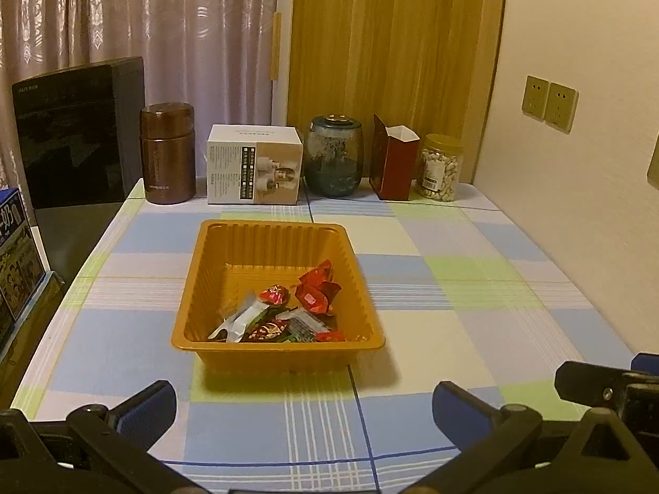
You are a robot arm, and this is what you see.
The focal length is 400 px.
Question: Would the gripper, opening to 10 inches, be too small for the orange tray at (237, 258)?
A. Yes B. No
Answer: B

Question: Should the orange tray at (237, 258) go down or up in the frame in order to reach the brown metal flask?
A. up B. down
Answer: A

